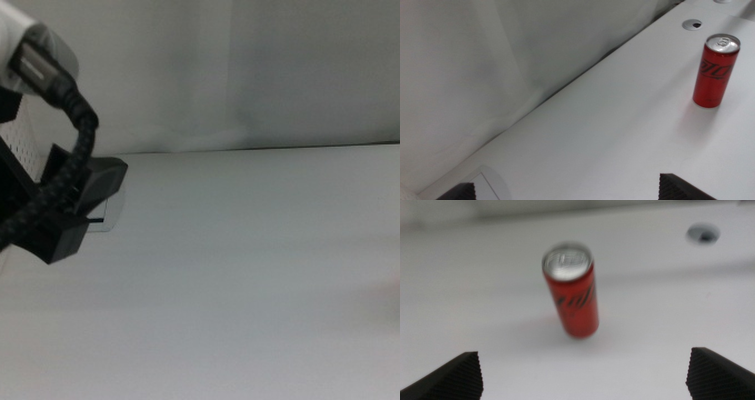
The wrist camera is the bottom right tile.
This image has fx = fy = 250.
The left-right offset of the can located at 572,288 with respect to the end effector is 1.1cm to the left.
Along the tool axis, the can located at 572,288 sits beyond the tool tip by 13.8cm.
